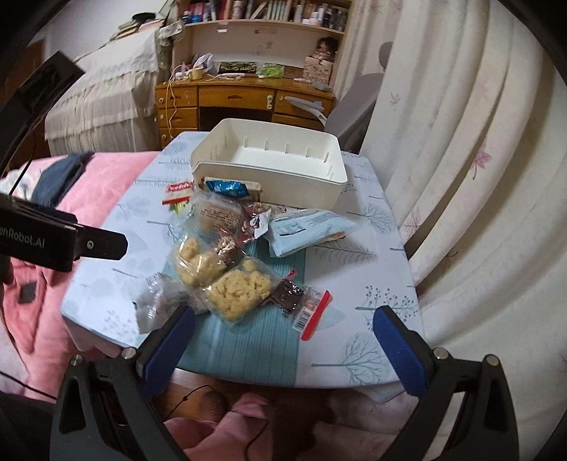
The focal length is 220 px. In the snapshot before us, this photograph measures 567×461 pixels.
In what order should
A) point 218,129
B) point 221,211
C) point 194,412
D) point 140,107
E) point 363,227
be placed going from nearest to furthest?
point 221,211, point 363,227, point 218,129, point 194,412, point 140,107

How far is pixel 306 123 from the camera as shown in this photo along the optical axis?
118.8 centimetres

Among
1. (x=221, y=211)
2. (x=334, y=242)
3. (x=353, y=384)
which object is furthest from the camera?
(x=334, y=242)

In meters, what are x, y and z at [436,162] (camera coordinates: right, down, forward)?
(0.300, -0.161, 0.329)

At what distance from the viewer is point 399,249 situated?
425 mm

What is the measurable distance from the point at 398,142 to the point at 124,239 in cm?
66.5

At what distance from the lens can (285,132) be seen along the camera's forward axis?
1.768ft

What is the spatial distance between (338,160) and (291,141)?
16.8cm

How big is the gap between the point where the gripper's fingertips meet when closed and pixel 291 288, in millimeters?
187

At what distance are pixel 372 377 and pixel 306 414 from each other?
67.3 centimetres

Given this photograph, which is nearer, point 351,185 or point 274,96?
point 351,185

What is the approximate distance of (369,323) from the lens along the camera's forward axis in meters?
0.31

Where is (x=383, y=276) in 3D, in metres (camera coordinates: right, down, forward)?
(0.186, 0.060, 0.374)

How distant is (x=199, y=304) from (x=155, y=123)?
1.62m

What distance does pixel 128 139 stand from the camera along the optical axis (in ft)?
3.78

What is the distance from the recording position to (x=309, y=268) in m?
0.36

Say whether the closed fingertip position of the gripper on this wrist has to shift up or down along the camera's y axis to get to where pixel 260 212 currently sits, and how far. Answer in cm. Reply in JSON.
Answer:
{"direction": "up", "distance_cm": 9.3}

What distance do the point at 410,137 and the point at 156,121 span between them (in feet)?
5.34

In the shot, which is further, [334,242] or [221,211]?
[334,242]

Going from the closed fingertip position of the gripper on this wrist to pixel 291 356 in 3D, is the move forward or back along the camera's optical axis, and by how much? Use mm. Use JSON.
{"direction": "forward", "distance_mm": 139}

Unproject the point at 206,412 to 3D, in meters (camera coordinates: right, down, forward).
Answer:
(-0.297, 0.640, 0.605)

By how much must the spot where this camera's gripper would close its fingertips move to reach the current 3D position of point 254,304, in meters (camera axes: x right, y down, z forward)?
(-0.042, 0.047, 0.161)

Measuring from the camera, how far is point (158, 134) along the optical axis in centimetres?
131.0

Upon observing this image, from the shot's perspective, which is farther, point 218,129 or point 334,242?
point 218,129

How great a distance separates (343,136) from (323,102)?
549 mm

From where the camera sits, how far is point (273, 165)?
538mm

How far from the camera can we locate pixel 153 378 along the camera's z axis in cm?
6.6
